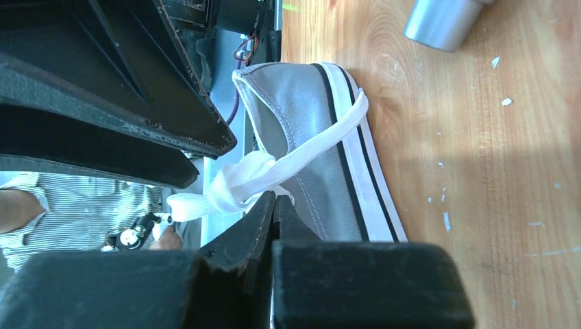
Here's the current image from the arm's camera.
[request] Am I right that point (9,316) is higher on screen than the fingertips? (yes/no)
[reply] No.
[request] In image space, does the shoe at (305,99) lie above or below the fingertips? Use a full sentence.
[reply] The shoe at (305,99) appears above the fingertips in the image.
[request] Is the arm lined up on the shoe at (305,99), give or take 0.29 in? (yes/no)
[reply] No.
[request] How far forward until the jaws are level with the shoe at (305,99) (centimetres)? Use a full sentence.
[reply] Projected onto the approach axis, the distance from the fingertips to the shoe at (305,99) comes to 7 cm.
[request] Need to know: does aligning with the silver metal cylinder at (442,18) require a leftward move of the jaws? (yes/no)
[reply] No.
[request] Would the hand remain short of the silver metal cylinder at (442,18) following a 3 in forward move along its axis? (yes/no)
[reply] No.
